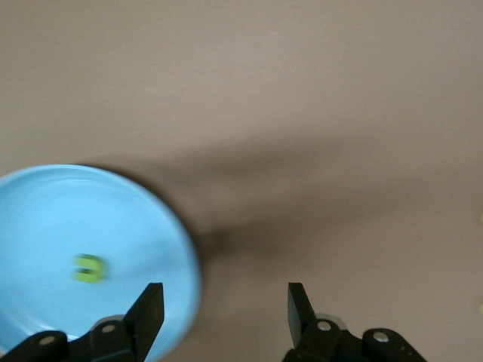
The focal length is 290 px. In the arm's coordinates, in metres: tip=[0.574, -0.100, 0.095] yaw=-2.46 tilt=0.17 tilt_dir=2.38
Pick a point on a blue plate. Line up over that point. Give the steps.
Blue plate: pixel (87, 237)
Going straight down, the gripper lands at: (229, 225)
Offset right in the picture ≈ -0.124 m
Offset up in the picture ≈ -0.005 m
Picture right, in the arm's axes = (cos(yaw), sin(yaw)) = (cos(-2.46), sin(-2.46)) = (-0.777, -0.630)
Picture up, in the arm's axes = (-sin(yaw), cos(yaw)) = (0.630, -0.777)
Move = offset right × picture right + offset up × picture up = -0.124 × (-0.777, -0.630) + (-0.005) × (0.630, -0.777) = (0.093, 0.082) m
Goal = tip + move = (0.574, -0.100) + (0.093, 0.082) = (0.667, -0.018) m
Length of the move = √(0.093² + 0.082²) = 0.124 m
Lined up before the move (within 0.02 m)? 0.124 ≥ 0.02, so no
